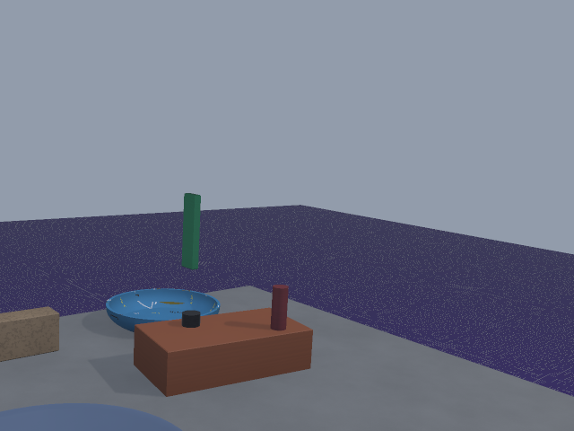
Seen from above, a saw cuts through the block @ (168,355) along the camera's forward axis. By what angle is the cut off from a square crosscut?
33°
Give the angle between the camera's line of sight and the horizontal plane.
8°
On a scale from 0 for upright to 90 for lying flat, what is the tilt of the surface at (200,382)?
0°
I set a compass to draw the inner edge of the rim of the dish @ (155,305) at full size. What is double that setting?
10.0 cm
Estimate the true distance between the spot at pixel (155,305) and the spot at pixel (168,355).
20.9 cm
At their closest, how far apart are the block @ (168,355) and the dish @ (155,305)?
3.6 cm
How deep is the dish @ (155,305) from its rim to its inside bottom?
1.6 cm
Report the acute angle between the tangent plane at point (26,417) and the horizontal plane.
20°
